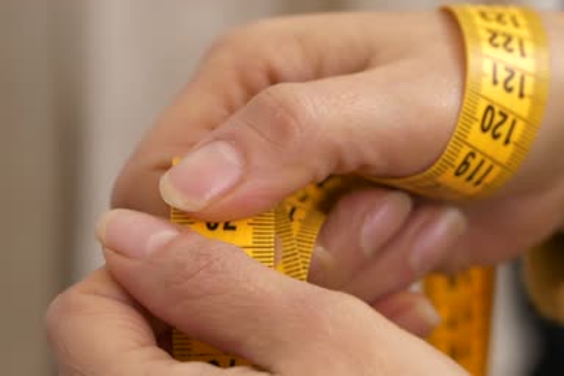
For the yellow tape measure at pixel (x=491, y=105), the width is 17 mm.
